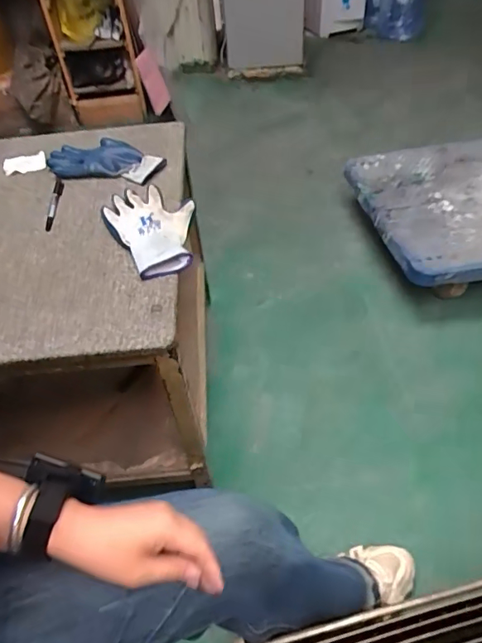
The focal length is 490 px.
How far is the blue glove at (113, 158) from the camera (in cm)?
91.4
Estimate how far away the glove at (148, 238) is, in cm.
75.8
